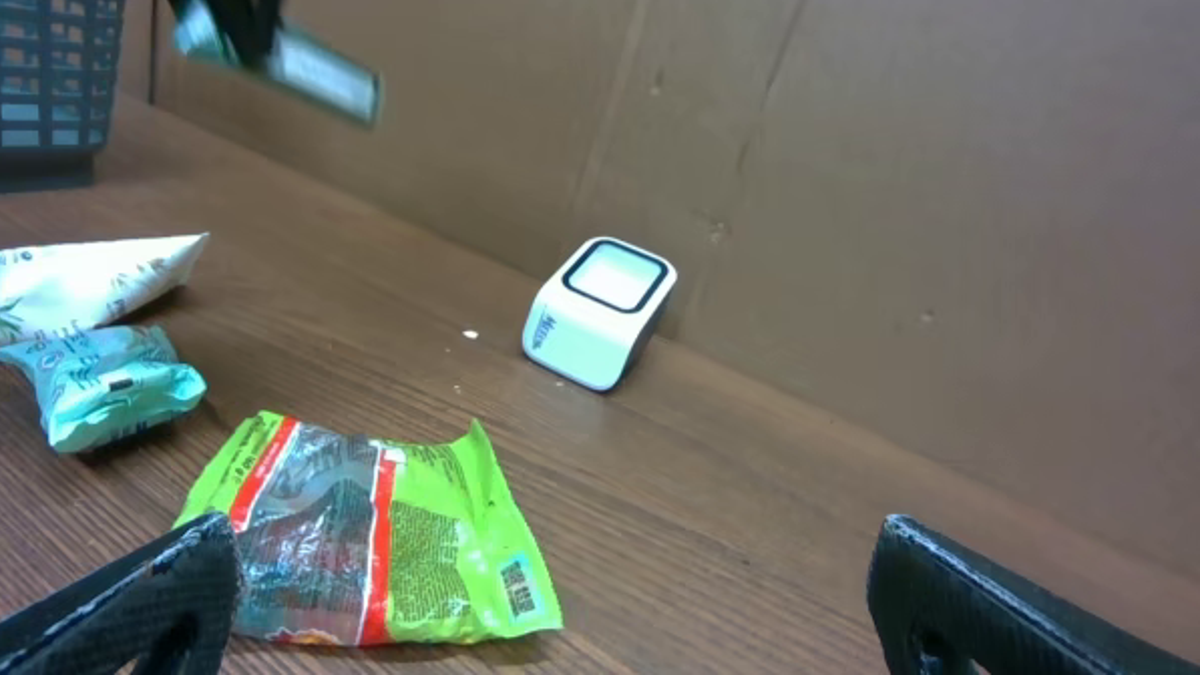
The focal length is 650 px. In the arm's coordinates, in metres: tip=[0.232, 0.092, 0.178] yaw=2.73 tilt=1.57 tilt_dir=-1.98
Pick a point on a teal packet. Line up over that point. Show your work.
Teal packet: pixel (111, 382)
Going straight down, the gripper lands: below the picture
Error right in the picture: about -0.182 m
Error up in the picture: about 0.194 m
Picture right, in the arm's axes = (cos(yaw), sin(yaw)) = (cos(2.73), sin(2.73)) = (-0.916, 0.400)
Picture up, in the arm's axes = (-sin(yaw), cos(yaw)) = (-0.400, -0.916)
Move = error right * picture right + error up * picture up = -0.182 * (-0.916, 0.400) + 0.194 * (-0.400, -0.916) = (0.089, -0.251) m
Goal = tip + move = (0.232, 0.092) + (0.089, -0.251) = (0.321, -0.159) m
Length of the move = sqrt(0.089^2 + (-0.251)^2) = 0.266 m
Lined up before moving (within 0.02 m)? 0.266 >= 0.02, so no
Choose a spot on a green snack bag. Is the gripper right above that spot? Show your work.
Green snack bag: pixel (384, 541)
Going straight down, the gripper lands: below the picture
Error right in the picture: about -0.036 m
Error up in the picture: about 0.149 m
Picture right, in the arm's axes = (cos(yaw), sin(yaw)) = (cos(2.73), sin(2.73)) = (-0.916, 0.400)
Picture up, in the arm's axes = (-sin(yaw), cos(yaw)) = (-0.400, -0.916)
Move = error right * picture right + error up * picture up = -0.036 * (-0.916, 0.400) + 0.149 * (-0.400, -0.916) = (-0.027, -0.151) m
Goal = tip + move = (0.232, 0.092) + (-0.027, -0.151) = (0.205, -0.059) m
Length of the move = sqrt((-0.027)^2 + (-0.151)^2) = 0.153 m
Lined up (within 0.02 m)? 0.153 >= 0.02, so no
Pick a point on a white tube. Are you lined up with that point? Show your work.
White tube: pixel (5, 296)
Going straight down, the gripper lands: below the picture
Error right in the picture: about -0.288 m
Error up in the picture: about 0.270 m
Picture right, in the arm's axes = (cos(yaw), sin(yaw)) = (cos(2.73), sin(2.73)) = (-0.916, 0.400)
Picture up, in the arm's axes = (-sin(yaw), cos(yaw)) = (-0.400, -0.916)
Move = error right * picture right + error up * picture up = -0.288 * (-0.916, 0.400) + 0.270 * (-0.400, -0.916) = (0.156, -0.363) m
Goal = tip + move = (0.232, 0.092) + (0.156, -0.363) = (0.388, -0.271) m
Length of the move = sqrt(0.156^2 + (-0.363)^2) = 0.395 m
Lined up (within 0.02 m)? 0.395 >= 0.02, so no
